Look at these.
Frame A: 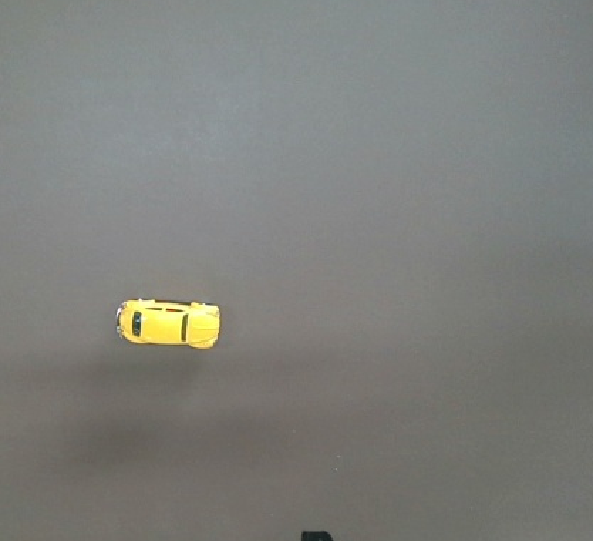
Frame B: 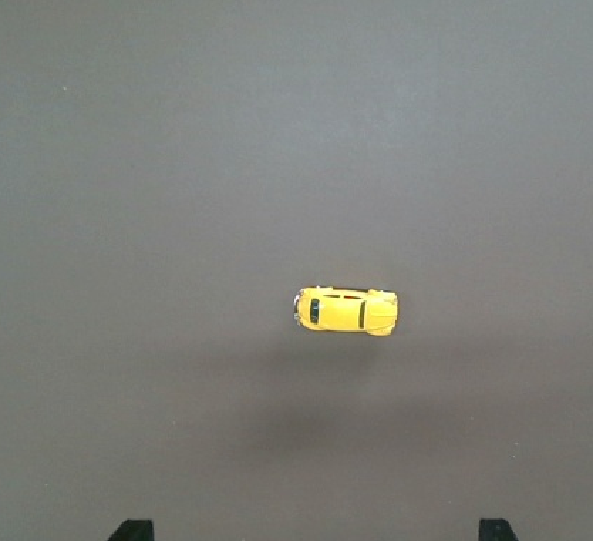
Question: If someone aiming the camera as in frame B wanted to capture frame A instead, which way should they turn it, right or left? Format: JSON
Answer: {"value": "right"}

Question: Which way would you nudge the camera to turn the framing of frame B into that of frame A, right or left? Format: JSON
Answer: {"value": "right"}

